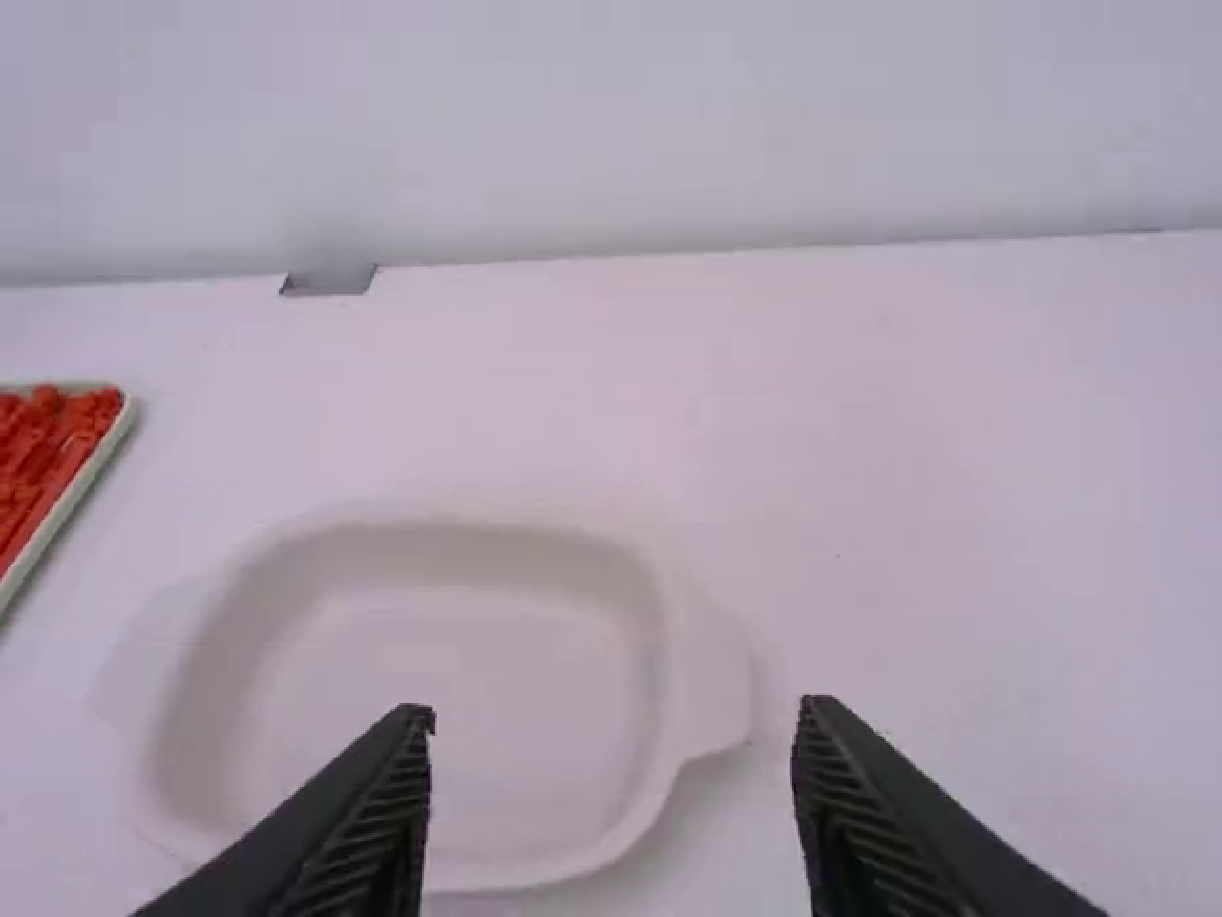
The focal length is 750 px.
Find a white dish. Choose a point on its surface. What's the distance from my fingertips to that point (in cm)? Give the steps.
Where the fingertips would meet: pixel (618, 742), depth ≈ 9.5 cm
White dish: pixel (575, 673), depth ≈ 30.4 cm
Forward = object depth - fingertip depth = 30.4 - 9.5 = 20.9 cm
Right of the fingertips ≈ -1.6 cm
Down from the fingertips ≈ 4.9 cm
Straight-line distance = √(forward² + right² + down²) = √(20.9² + (-1.6)² + 4.9²) = 21.5 cm
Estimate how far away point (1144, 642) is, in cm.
29.8
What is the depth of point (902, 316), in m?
0.460
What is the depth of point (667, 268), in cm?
51.4
